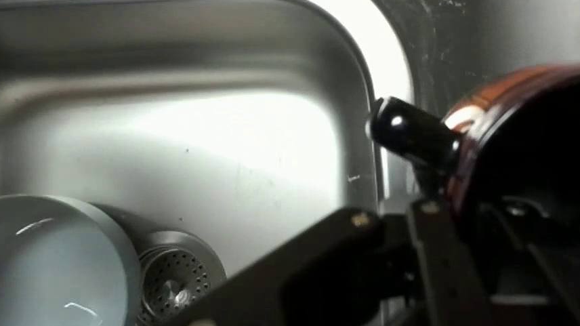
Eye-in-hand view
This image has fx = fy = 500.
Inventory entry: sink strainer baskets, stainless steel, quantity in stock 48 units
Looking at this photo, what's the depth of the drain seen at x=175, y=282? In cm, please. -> The drain seen at x=175, y=282 sits about 50.1 cm away.
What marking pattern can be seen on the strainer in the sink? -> The strainer has a pattern of small dark round holes.
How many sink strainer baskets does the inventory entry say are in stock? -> The entry says 48 units are in stock.
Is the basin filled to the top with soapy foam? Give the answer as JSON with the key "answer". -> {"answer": "no"}
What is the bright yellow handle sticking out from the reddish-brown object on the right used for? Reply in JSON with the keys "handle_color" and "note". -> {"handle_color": "black", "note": "The handle is black, not bright yellow, and the photo does not show what it is used for."}
